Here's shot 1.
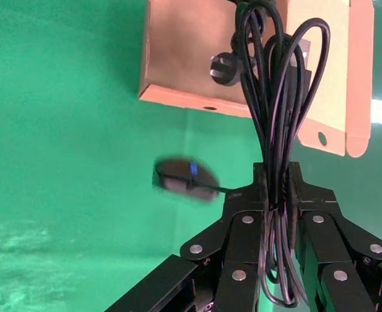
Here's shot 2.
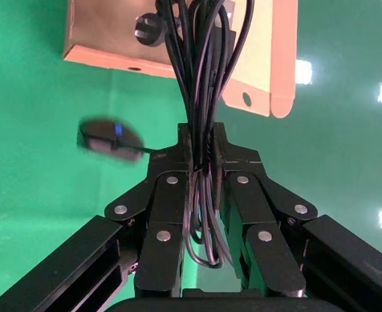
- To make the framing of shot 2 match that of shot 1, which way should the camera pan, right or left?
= left
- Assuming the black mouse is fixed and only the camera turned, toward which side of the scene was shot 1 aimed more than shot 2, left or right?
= left
